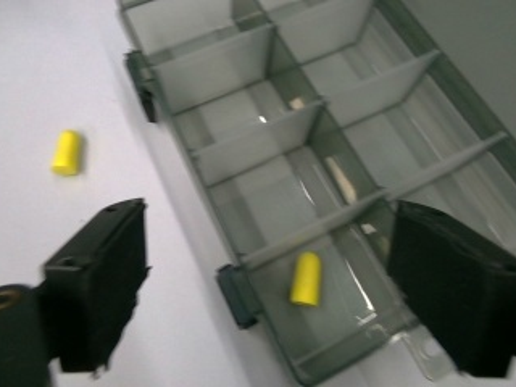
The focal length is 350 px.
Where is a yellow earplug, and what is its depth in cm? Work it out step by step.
Position in the image: (308, 265)
Opposite edges: (303, 305), (310, 252)
Size in pixels = √((310 - 303)² + (305 - 252)²) = 53 px
Real size ≈ 2.4 cm
Depth = focal length · real size / size in pixels = 350 · 2.4 / 53 = 15.8 cm
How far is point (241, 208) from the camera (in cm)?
18.2
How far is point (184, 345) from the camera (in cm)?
16.1
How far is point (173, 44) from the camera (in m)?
0.216
